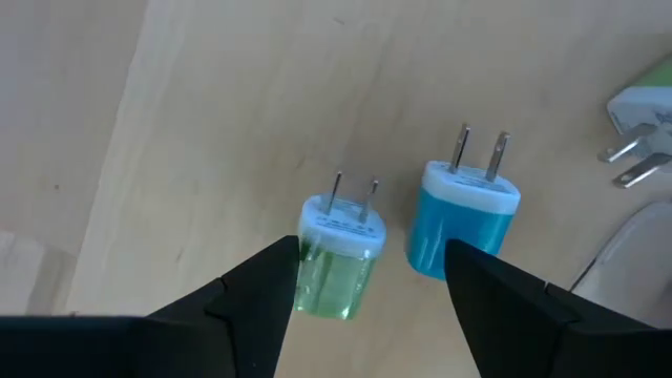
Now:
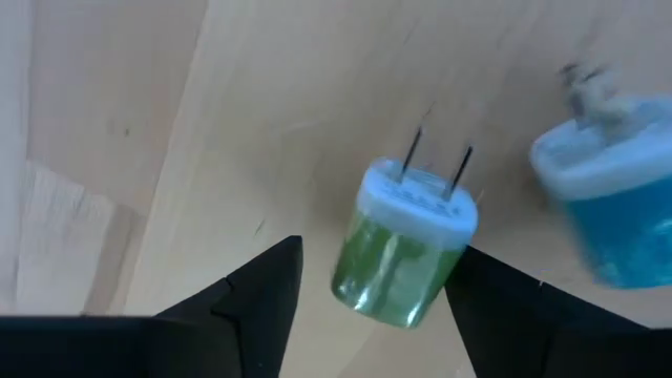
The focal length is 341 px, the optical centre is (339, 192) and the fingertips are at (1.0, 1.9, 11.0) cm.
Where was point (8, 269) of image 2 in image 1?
out of view
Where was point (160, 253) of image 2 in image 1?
[91, 287]
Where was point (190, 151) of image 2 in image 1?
[116, 199]
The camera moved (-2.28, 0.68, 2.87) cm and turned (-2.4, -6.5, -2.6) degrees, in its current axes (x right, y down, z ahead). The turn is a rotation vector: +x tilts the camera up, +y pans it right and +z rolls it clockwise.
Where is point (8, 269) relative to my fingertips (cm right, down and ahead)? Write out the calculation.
In image 1: out of view, so can't triangulate
Depth by eye: about 14.3 cm
Right of the camera = (x - centre x) * depth / focal length = (8 - 339) * 14.3 / 341 = -13.9 cm
Down from the camera = (y - centre y) * depth / focal length = (269 - 192) * 14.3 / 341 = 3.2 cm
Offset = (right, down, depth) - fingertips = (-13.9, 3.2, 14.3) - (1.0, 1.9, 11.0) = (-14.9, 1.3, 3.3) cm
Would the fingertips close on that exact spot? no
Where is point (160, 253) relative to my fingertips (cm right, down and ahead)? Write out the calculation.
In image 1: (91, 287)
Lens distortion: small, but the parallax is too slight for a reliable depth
Depth by eye: about 12.9 cm
Right of the camera = (x - centre x) * depth / focal length = (160 - 339) * 12.9 / 341 = -6.8 cm
Down from the camera = (y - centre y) * depth / focal length = (253 - 192) * 12.9 / 341 = 2.3 cm
Offset = (right, down, depth) - fingertips = (-6.8, 2.3, 12.9) - (1.0, 1.9, 11.0) = (-7.8, 0.4, 1.9) cm
Would the fingertips close on that exact spot? no
